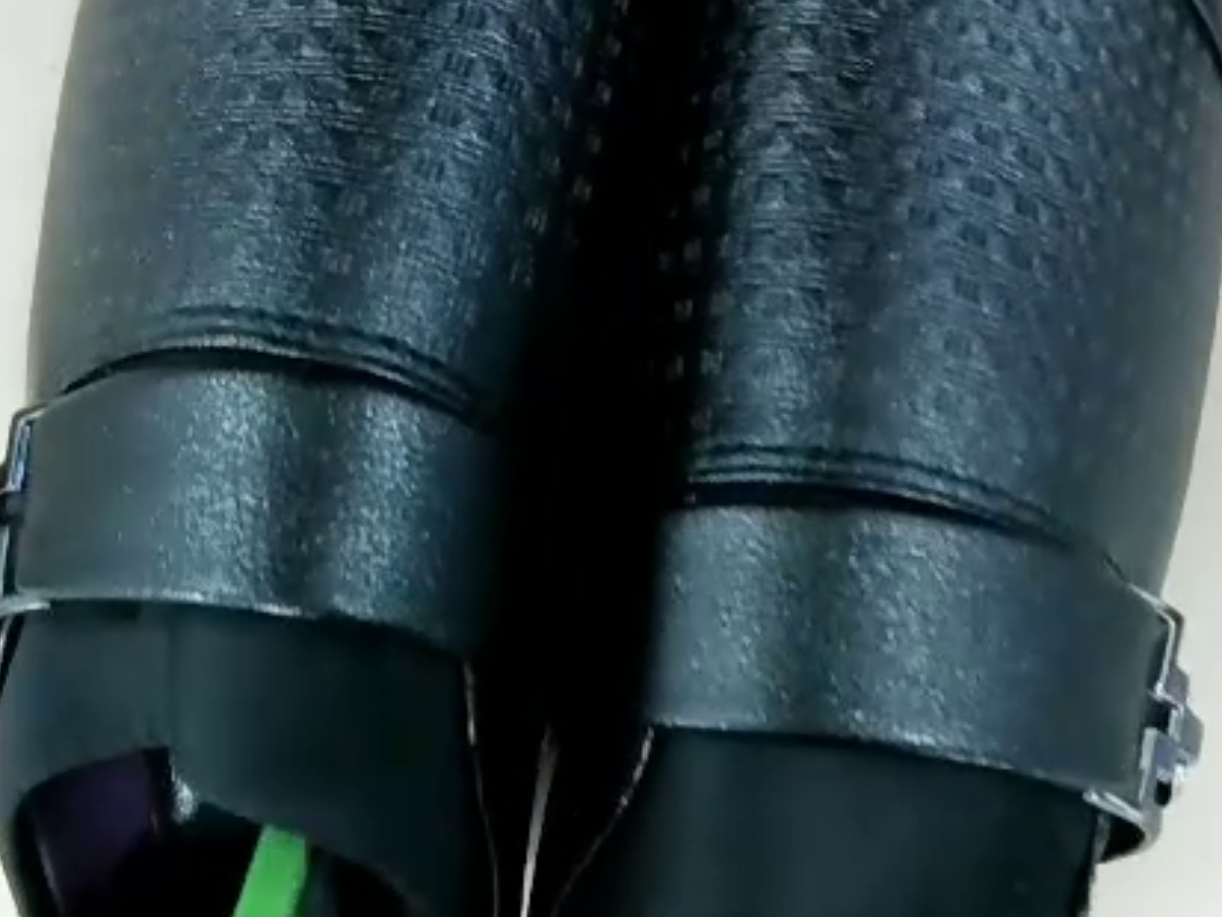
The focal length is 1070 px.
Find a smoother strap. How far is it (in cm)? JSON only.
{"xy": [921, 634], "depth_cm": 9.2}
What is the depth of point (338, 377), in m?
0.10
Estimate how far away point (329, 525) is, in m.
0.10
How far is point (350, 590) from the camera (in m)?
0.10
